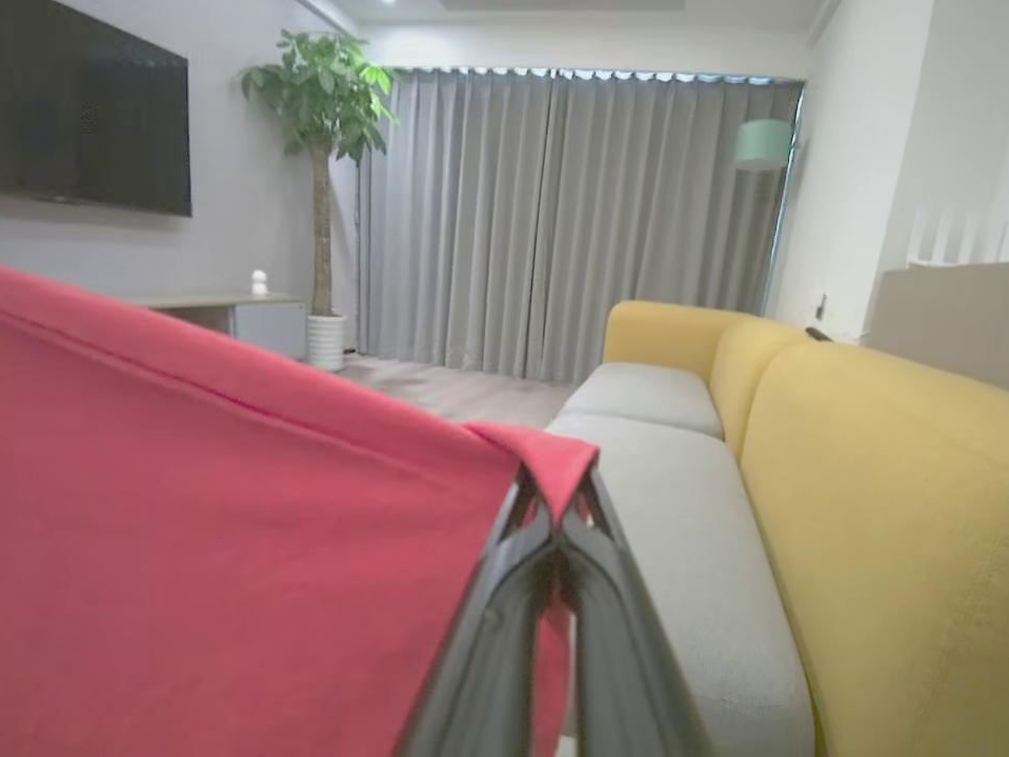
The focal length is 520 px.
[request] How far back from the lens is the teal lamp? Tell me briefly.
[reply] The camera is separated from the teal lamp by 2.68 metres.
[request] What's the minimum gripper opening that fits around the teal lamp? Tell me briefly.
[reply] The real width of the teal lamp is roughly 0.29 metres.
